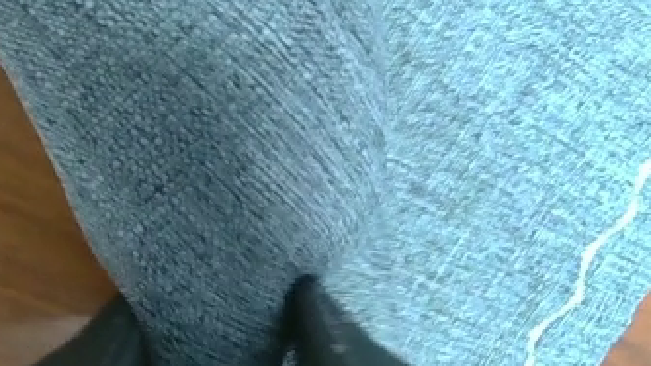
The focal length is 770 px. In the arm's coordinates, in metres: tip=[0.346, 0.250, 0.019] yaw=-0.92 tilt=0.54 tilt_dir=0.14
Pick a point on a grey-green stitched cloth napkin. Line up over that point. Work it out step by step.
Grey-green stitched cloth napkin: pixel (237, 16)
Where the gripper would land: (225, 296)
Error right in the picture ≈ -0.003 m
Error up in the picture ≈ 0.057 m
Picture right, in the arm's axes = (cos(yaw), sin(yaw)) = (cos(-0.92), sin(-0.92)) = (0.606, -0.796)
Picture up, in the arm's axes = (-sin(yaw), cos(yaw)) = (0.796, 0.606)
Move = error right * picture right + error up * picture up = -0.003 * (0.606, -0.796) + 0.057 * (0.796, 0.606) = (0.044, 0.037) m
Target = tip + move = (0.346, 0.250) + (0.044, 0.037) = (0.390, 0.287) m
Distance to move = sqrt(0.044^2 + 0.037^2) = 0.057 m
Lined up already (within 0.02 m)? 0.057 >= 0.02, so no
